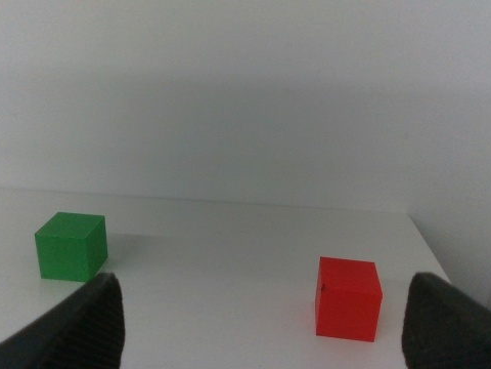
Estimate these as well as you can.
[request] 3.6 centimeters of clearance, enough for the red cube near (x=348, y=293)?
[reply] Nope.
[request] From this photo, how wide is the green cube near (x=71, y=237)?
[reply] Best guess: 7.1 centimeters.
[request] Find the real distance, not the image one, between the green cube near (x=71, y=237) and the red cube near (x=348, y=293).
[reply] About 26.4 centimeters.
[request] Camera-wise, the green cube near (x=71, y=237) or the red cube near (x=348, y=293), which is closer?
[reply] The red cube is the nearer one.
